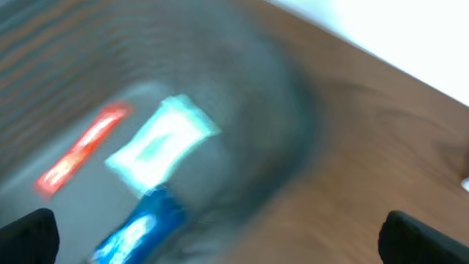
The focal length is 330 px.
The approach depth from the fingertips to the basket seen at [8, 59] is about 25.4cm.
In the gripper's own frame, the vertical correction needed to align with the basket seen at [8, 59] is 2.9cm down.
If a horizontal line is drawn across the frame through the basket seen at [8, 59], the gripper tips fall below it.
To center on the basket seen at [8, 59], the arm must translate left.
